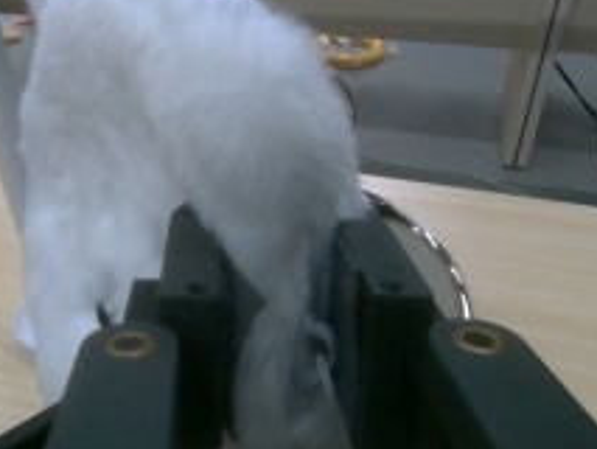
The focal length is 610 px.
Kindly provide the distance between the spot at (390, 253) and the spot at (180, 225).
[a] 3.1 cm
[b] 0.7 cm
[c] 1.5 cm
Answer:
[a]
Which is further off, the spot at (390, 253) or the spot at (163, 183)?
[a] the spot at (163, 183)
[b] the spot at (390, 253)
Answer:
[a]
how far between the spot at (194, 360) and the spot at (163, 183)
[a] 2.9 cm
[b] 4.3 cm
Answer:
[b]
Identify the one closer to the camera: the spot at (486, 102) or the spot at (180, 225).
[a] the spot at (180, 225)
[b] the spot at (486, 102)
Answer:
[a]
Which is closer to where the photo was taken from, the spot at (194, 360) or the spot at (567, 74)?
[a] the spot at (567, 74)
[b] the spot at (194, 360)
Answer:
[b]
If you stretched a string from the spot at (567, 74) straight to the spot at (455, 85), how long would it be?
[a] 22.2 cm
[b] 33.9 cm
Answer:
[b]
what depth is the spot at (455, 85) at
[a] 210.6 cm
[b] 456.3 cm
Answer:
[a]
